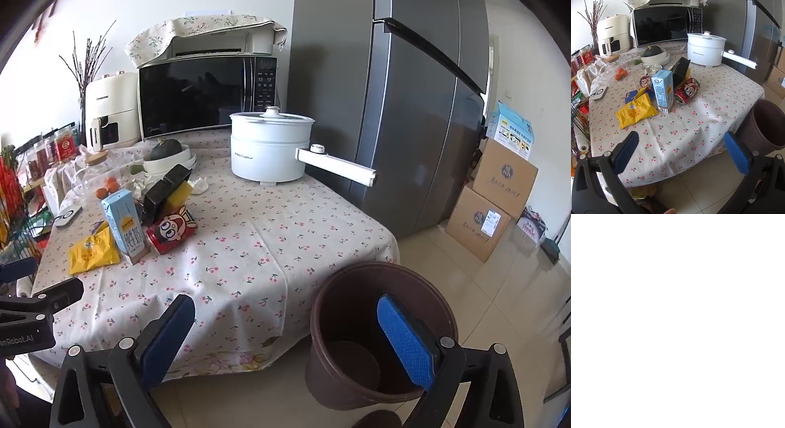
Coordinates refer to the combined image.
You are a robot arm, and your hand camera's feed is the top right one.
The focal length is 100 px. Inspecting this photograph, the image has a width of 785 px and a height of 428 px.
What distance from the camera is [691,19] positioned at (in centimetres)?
46.9

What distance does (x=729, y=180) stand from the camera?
0.382 m

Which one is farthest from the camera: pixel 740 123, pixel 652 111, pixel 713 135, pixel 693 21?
pixel 693 21

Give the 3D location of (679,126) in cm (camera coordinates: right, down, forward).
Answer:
(0.4, 5.3, 27.7)

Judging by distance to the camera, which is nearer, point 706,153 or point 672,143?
point 672,143

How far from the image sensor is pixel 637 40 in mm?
457

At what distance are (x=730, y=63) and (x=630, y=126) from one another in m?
0.772

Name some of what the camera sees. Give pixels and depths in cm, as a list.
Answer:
- crumpled tissue [652, 68]: 36.5 cm
- kitchen table [685, 132]: 26.4 cm
- blue milk carton [663, 92]: 25.0 cm
- red can [687, 90]: 30.4 cm
- air fryer [614, 36]: 42.3 cm
- microwave [667, 25]: 46.6 cm

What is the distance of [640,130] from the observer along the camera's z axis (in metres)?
0.265

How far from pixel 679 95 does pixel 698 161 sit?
206mm

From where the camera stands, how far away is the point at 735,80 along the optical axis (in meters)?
0.425

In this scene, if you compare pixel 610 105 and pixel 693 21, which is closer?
pixel 610 105

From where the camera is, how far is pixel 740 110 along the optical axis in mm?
286

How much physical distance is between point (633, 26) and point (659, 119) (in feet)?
1.807

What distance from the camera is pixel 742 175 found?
38.3 centimetres

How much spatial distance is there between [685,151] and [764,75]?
4.103 ft

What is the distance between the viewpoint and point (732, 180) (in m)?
0.376

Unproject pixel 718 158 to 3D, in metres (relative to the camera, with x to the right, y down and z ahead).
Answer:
(0.223, 0.289, 0.478)
